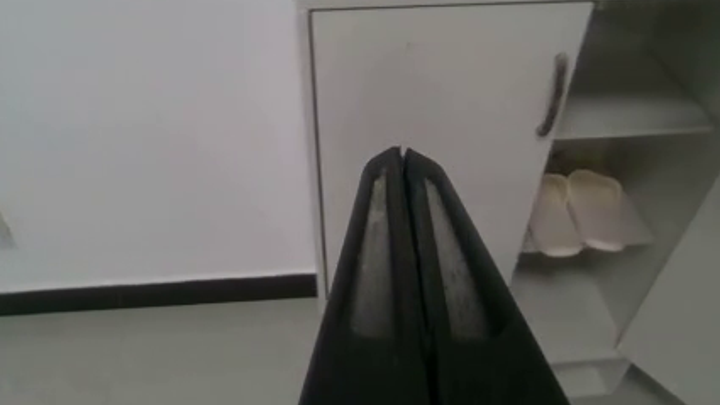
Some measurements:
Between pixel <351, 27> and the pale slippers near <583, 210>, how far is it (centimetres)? 53.1 cm
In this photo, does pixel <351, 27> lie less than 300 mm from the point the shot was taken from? No
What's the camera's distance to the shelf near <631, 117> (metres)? 0.647 m
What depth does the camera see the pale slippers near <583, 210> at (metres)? 0.808 m
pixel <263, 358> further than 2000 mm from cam No
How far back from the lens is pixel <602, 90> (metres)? 0.686 m
